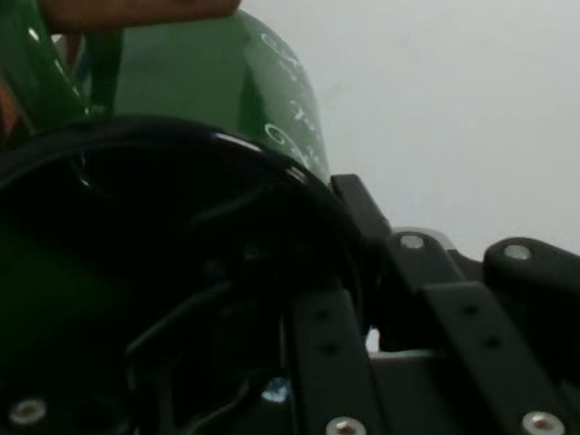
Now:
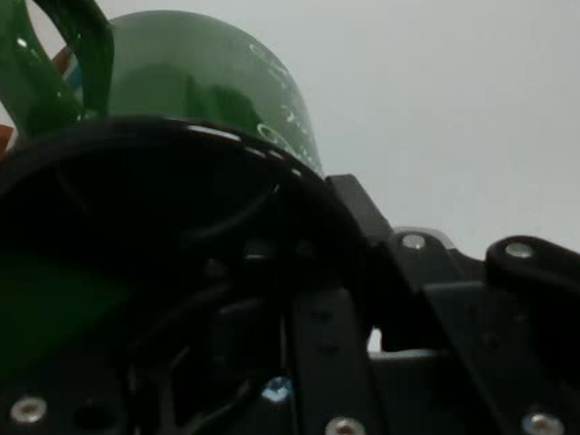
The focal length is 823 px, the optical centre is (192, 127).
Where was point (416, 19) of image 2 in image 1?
[572, 138]
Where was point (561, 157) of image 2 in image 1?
out of view
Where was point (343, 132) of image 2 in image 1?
[473, 221]
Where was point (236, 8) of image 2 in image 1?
[395, 63]
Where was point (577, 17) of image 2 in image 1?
out of view
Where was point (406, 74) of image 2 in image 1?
[550, 186]
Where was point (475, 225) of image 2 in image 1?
out of view
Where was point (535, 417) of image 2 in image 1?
on the gripper
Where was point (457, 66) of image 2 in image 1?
out of view
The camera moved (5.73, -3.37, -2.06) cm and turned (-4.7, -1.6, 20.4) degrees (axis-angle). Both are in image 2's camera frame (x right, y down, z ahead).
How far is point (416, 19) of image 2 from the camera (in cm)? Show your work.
In image 1: (572, 138)
Lens distortion: small
Without the rotation = (572, 138) rotated by (4.7, 1.6, -20.4) degrees = (571, -69)
Disparity in x = 571 - 416 = 155 px
Pixels from centre = 571 - 192 = 379 px
Depth = (focal length * move right - pixels from centre * move ahead) / disparity = (823 * 5.73 - 379 * (-2.06)) / 155 = (4715.79 - (-780.74)) / 155 = 5496.53 / 155 = 35.5 cm
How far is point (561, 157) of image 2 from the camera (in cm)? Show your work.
In image 1: out of view, so can't triangulate
Depth by eye: about 32.9 cm
